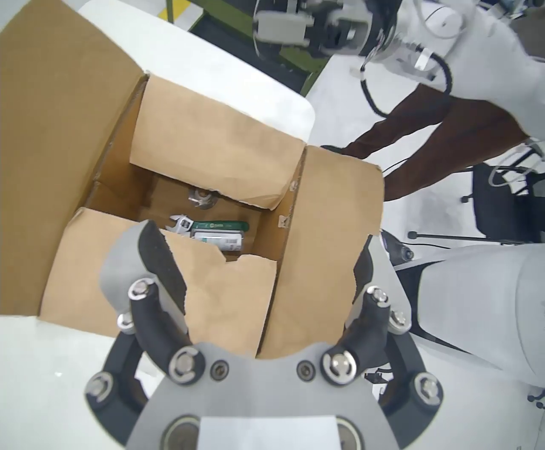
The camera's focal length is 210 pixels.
how far away is the spot at (252, 134) from the camera in this shot
Give it in m.
0.272 m
how far away is the spot at (94, 176) from the camera in this shot
Give it in m.
0.216 m
how far away is the spot at (414, 250) from the camera in this shot
Give it in m.
1.374 m
how far away is the spot at (227, 61) from the camera in this shot
Give it in m.
0.475 m
